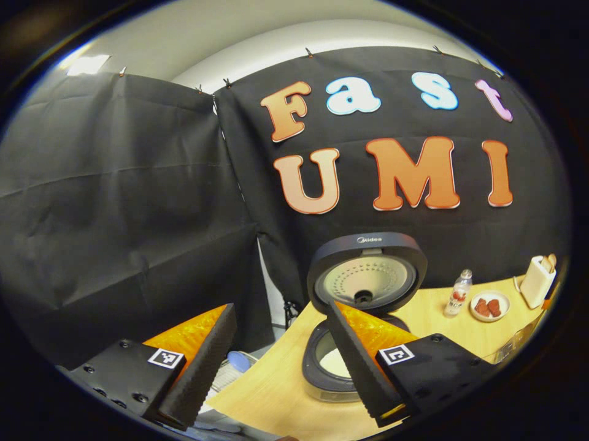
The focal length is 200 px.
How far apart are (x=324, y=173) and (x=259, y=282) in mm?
840

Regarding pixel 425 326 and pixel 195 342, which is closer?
pixel 195 342

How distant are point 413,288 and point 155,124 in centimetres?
105.1

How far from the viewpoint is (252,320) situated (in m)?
1.118

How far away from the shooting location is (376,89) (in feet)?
1.961

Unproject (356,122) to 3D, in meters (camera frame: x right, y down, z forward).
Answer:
(0.264, -0.459, 0.690)

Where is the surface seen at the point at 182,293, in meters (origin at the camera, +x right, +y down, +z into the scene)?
(-0.422, 0.322, 0.613)

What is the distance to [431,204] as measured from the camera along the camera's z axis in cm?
62.6

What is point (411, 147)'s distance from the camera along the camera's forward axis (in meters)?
0.607

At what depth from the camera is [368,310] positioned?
1.207ft

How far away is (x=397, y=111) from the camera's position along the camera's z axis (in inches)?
23.23

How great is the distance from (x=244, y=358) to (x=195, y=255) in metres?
1.003

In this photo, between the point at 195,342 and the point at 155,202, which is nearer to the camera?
the point at 195,342

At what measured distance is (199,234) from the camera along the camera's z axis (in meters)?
0.760

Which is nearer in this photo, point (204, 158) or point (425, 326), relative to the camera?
point (425, 326)

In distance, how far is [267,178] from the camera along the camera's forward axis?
1059 mm

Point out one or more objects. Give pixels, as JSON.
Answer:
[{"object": "rice cooker", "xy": [324, 376]}, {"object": "wire rack", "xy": [229, 376]}]

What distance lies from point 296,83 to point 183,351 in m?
1.109
